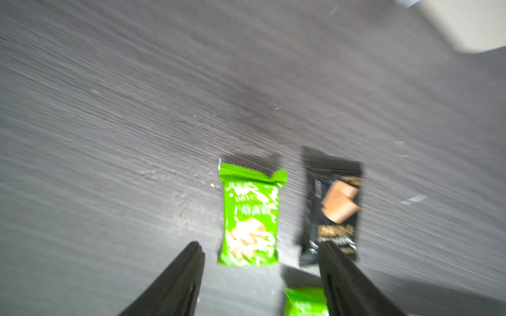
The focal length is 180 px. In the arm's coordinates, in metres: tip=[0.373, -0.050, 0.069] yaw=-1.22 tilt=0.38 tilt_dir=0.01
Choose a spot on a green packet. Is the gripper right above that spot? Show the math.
Green packet: pixel (250, 190)
Where the gripper would land: (248, 214)
Offset right in the picture ≈ 0.002 m
Offset up in the picture ≈ 0.018 m
Picture right, in the arm's axes = (cos(yaw), sin(yaw)) = (cos(-1.22), sin(-1.22)) = (0.344, -0.939)
Picture up, in the arm's axes = (-sin(yaw), cos(yaw)) = (0.939, 0.344)
Move = offset right × picture right + offset up × picture up = 0.002 × (0.344, -0.939) + 0.018 × (0.939, 0.344) = (0.018, 0.004) m
Goal = tip + move = (0.373, -0.050) + (0.018, 0.004) = (0.391, -0.046) m
Distance to move = √(0.018² + 0.004²) = 0.018 m
Lined up (within 0.02 m)? 0.018 < 0.02, so yes
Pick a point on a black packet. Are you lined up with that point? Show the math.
Black packet: pixel (329, 169)
Where the gripper would land: (248, 214)
Offset right in the picture ≈ 0.070 m
Offset up in the picture ≈ 0.031 m
Picture right, in the arm's axes = (cos(yaw), sin(yaw)) = (cos(-1.22), sin(-1.22)) = (0.344, -0.939)
Picture up, in the arm's axes = (-sin(yaw), cos(yaw)) = (0.939, 0.344)
Move = offset right × picture right + offset up × picture up = 0.070 × (0.344, -0.939) + 0.031 × (0.939, 0.344) = (0.053, -0.055) m
Goal = tip + move = (0.373, -0.050) + (0.053, -0.055) = (0.426, -0.105) m
Distance to move = √(0.053² + (-0.055)²) = 0.076 m
Lined up (within 0.02 m)? 0.076 ≥ 0.02, so no
